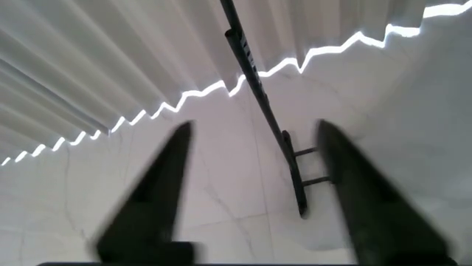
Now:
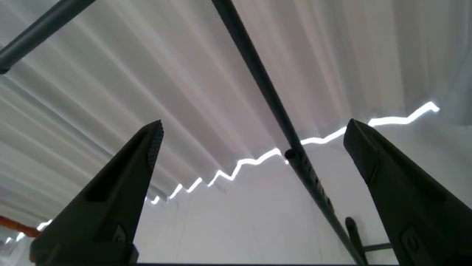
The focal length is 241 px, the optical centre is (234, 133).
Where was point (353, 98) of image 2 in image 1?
[295, 25]
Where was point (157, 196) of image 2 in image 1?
[98, 131]
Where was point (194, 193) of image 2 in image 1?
[137, 126]
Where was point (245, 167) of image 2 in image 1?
[190, 99]
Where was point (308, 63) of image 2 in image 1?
out of view
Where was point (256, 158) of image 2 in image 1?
[201, 90]
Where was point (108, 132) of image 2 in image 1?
[27, 53]
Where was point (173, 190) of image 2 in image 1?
[115, 123]
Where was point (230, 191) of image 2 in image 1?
[176, 122]
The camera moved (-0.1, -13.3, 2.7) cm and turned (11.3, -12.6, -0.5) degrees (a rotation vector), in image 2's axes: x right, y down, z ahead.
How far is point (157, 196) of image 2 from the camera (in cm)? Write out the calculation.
Same point in image 1: (98, 131)
Lens distortion: small
Corrected for the turn = (98, 131) rotated by (-11.3, 12.6, 0.5) degrees = (159, 176)
Shift in y = 176 - 196 = -20 px
Pixels from centre = 176 - 133 = 43 px
Depth = (focal length · move down - pixels from centre · move ahead) / shift = (241 · (-13.3) - 43 · 2.7) / (-20) = (-3205.3 - 116.1) / (-20) = -3321.4 / (-20) = 166.1 cm
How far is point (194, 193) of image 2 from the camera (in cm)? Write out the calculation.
Same point in image 1: (137, 126)
Lens distortion: small
Corrected for the turn = (137, 126) rotated by (-11.3, 12.6, 0.5) degrees = (194, 172)
Shift in y = 172 - 193 = -21 px
Pixels from centre = 172 - 133 = 39 px
Depth = (focal length · move down - pixels from centre · move ahead) / shift = (241 · (-13.3) - 39 · 2.7) / (-21) = (-3205.3 - 105.3) / (-21) = -3310.6 / (-21) = 157.6 cm
